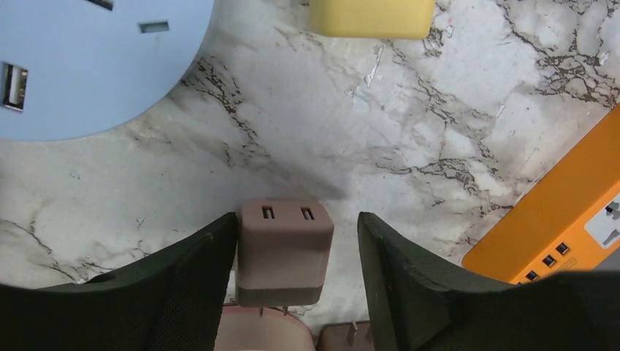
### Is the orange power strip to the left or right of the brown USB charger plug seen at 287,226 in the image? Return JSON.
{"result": "right"}

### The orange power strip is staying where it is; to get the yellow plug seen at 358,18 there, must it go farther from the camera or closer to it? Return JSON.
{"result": "farther"}

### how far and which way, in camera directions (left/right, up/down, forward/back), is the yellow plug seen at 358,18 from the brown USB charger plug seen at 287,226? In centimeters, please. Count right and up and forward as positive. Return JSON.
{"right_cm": 2.5, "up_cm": 7.0, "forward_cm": -2.5}

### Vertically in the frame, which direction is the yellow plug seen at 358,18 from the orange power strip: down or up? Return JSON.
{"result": "up"}

